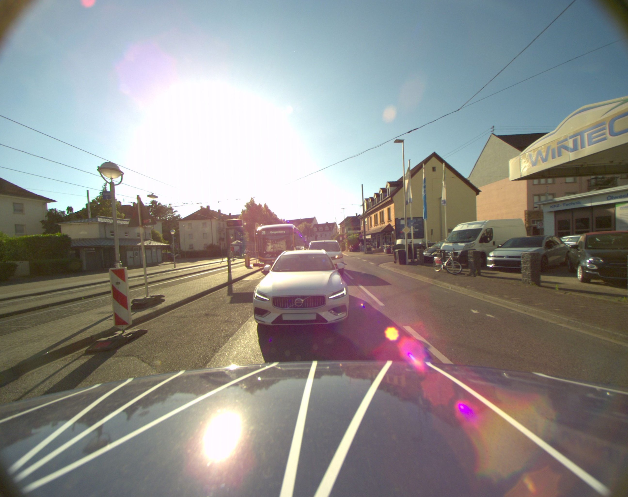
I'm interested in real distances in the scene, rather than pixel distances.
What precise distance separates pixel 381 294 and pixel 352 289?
3.82 feet

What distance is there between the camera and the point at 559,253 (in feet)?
30.8

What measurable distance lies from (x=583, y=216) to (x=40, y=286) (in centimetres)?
3530

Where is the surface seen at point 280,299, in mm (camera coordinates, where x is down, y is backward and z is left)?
(829, -3793, 604)

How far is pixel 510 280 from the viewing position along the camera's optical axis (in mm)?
8269

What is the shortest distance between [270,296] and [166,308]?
4.12 metres

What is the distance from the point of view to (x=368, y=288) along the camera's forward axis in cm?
833

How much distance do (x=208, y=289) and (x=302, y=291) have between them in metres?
6.36

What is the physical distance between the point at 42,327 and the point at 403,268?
14760 mm

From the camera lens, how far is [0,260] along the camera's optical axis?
20.0 m

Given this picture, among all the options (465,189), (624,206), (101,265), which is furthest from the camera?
(465,189)

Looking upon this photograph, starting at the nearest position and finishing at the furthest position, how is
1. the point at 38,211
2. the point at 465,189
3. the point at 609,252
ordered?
the point at 609,252 < the point at 465,189 < the point at 38,211

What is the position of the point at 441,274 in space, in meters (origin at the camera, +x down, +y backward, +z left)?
(1.12, -10.44, -5.96)

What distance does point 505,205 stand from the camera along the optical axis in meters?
32.8

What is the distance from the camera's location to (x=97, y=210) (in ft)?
151

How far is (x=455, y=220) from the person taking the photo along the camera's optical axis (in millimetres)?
29621

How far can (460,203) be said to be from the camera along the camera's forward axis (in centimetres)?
2962

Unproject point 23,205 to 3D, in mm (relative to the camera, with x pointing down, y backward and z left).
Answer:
(-6325, -30713, 40688)

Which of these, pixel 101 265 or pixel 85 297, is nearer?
pixel 85 297

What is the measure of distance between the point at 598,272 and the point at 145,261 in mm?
38475

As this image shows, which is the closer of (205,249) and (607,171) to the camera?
(607,171)

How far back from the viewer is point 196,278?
44.5 ft

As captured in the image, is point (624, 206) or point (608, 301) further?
point (624, 206)
